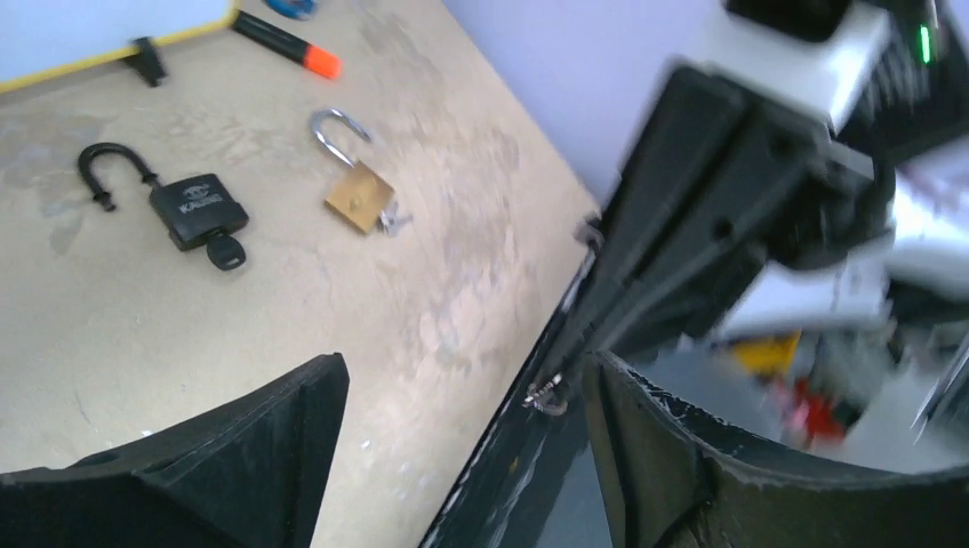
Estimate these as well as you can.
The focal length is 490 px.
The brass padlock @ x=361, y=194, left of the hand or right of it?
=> Pretty sure it's left.
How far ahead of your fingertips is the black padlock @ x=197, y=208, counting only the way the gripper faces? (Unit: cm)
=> Estimated 21.6 centimeters.
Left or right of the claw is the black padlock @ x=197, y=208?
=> The answer is left.
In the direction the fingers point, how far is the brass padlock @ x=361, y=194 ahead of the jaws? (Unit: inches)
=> Around 12.5 inches to go.
